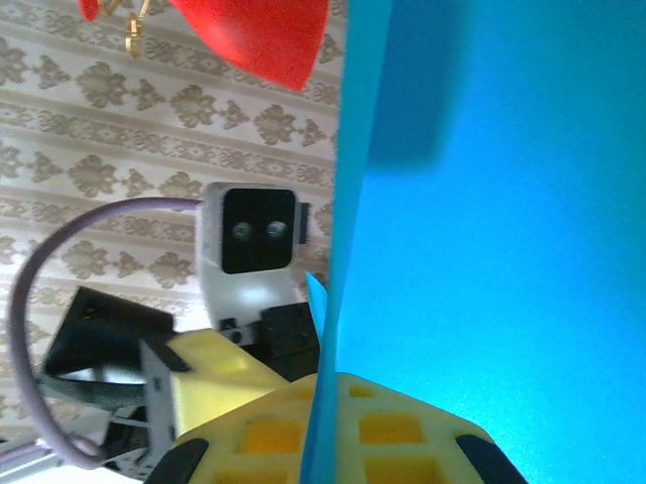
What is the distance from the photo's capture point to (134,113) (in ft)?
2.026

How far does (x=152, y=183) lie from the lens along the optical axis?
0.649m

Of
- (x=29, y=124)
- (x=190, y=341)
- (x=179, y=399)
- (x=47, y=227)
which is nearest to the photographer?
(x=179, y=399)

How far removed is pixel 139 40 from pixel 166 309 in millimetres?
437

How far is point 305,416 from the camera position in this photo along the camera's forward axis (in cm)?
7.1

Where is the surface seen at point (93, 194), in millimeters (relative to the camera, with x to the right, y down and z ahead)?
(-375, -77, 631)

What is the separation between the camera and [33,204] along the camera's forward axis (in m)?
0.611

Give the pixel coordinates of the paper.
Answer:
(505, 252)

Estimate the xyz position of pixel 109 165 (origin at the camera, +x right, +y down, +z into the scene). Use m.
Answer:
(-0.347, -0.122, 0.627)

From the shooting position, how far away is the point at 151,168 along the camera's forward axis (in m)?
0.643

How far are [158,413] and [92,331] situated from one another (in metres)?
0.104

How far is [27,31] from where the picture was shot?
55.8cm

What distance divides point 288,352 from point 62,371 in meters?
0.121

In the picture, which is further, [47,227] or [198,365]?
[47,227]

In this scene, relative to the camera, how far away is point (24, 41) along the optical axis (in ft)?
1.837

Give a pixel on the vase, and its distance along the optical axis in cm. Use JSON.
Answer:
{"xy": [262, 35], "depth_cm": 29.7}

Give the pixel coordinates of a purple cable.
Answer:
(18,304)

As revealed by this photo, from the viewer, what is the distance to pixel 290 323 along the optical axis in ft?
0.649

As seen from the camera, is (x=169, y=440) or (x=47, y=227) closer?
(x=169, y=440)
